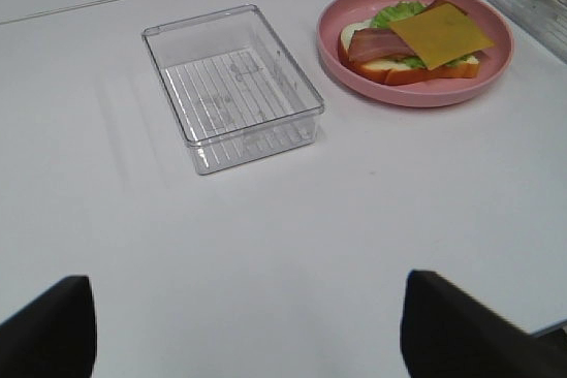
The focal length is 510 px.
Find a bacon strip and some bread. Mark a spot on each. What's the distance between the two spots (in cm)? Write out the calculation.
Bacon strip: at (371, 42), depth ≈ 54.5 cm
Bread: at (383, 70), depth ≈ 53.3 cm
Gap across the image ≈ 3.4 cm
Depth gap = 54.5 - 53.3 = 1.2 cm
Distance = sqrt(gap across the image^2 + depth gap^2) = sqrt(3.4^2 + 1.2^2) = 3.6 cm
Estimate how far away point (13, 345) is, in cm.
8.5
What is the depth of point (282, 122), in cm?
46.0
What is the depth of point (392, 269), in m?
0.405
